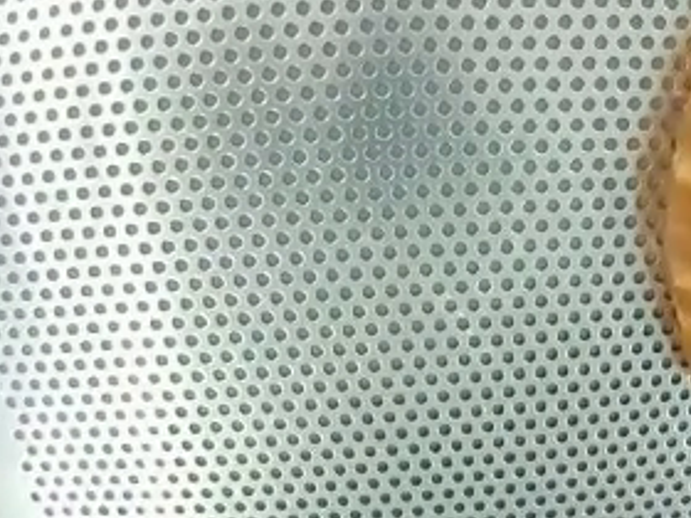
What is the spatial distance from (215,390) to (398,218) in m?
0.093

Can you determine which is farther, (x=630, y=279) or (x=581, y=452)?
(x=581, y=452)

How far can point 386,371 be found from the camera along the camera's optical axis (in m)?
0.321

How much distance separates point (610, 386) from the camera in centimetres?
32.5

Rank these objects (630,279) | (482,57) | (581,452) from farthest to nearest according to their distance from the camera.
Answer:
1. (581,452)
2. (630,279)
3. (482,57)

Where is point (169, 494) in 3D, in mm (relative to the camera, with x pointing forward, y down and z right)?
(343, 91, -72)

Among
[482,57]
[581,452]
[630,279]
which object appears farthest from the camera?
[581,452]

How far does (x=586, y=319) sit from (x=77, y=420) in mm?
196

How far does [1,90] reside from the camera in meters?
0.297

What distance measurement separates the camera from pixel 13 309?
0.320 metres

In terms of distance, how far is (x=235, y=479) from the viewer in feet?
1.112

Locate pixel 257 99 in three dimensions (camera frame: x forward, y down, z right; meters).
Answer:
(0.296, -0.053, -0.030)

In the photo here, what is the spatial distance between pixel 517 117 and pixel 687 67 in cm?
6.2

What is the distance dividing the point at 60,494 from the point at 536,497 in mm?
191

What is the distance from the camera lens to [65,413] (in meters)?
0.332

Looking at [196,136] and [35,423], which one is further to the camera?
[35,423]

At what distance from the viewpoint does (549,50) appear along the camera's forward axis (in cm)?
28.6

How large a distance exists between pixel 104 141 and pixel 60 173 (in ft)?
0.067

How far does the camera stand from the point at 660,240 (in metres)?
0.304

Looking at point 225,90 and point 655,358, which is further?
point 655,358

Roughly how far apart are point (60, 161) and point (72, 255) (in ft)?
0.110

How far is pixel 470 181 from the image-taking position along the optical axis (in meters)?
0.300

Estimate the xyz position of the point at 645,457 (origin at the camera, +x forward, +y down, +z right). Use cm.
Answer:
(33.0, 7.8, 11.6)
